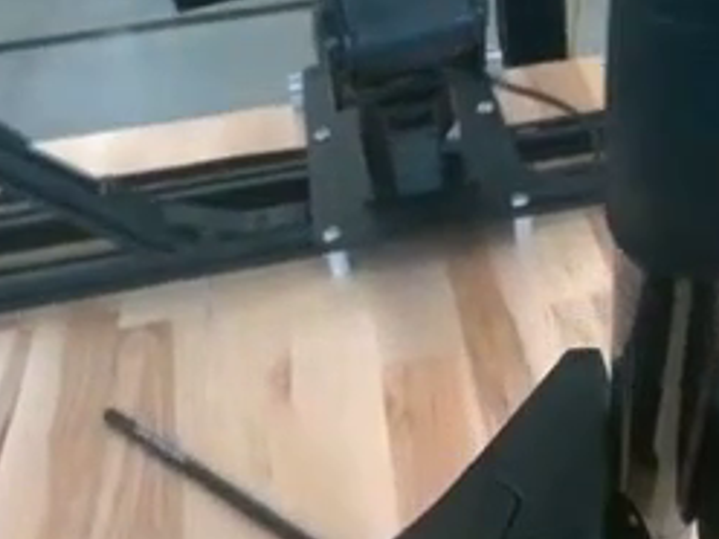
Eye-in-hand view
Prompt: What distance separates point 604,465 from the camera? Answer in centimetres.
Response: Point 604,465 sits about 7.9 centimetres away.

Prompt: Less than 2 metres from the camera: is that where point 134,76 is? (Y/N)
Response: N.

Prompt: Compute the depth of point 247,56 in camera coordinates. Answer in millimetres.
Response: Around 2775 millimetres.

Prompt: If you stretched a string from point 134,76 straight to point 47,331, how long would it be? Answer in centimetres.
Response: Close to 232.7 centimetres.

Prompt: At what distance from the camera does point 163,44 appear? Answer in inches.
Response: The camera is 114.2 inches from point 163,44.

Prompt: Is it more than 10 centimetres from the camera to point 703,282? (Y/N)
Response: N.

